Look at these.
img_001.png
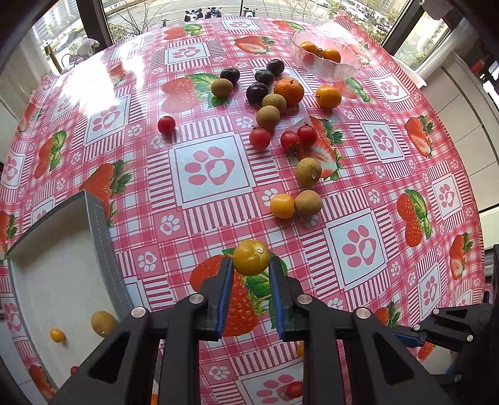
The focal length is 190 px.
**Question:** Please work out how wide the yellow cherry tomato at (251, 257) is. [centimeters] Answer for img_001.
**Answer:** 2.3 cm

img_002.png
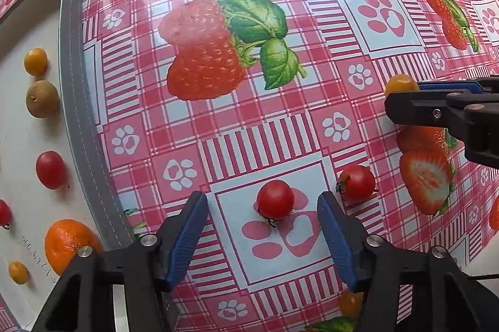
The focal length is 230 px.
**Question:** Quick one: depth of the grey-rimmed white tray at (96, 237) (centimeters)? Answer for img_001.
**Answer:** 12.7 cm

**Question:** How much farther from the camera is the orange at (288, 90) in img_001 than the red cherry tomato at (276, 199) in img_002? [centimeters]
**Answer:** 7.6 cm

